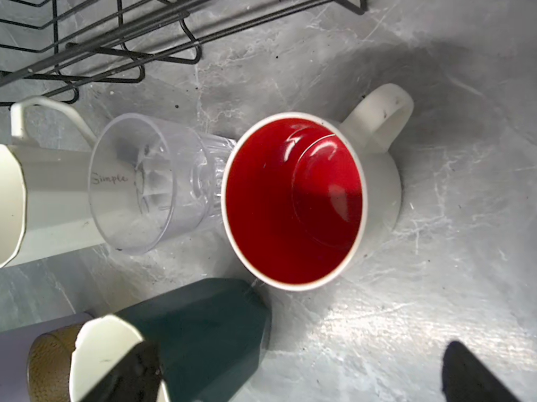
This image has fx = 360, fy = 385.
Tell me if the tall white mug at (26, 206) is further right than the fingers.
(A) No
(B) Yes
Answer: A
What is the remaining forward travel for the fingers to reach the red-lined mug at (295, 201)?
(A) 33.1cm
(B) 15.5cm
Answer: B
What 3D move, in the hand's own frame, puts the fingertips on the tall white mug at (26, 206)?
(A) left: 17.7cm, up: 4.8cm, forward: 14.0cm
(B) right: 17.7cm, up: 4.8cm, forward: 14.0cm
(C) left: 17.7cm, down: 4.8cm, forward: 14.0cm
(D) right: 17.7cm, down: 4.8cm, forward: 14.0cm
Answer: C
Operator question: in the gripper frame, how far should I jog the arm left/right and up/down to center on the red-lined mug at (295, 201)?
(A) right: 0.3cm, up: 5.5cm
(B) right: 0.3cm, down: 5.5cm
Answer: B
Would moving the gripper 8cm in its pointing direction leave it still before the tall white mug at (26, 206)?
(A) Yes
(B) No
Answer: A
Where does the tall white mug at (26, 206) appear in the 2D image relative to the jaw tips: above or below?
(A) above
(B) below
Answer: A
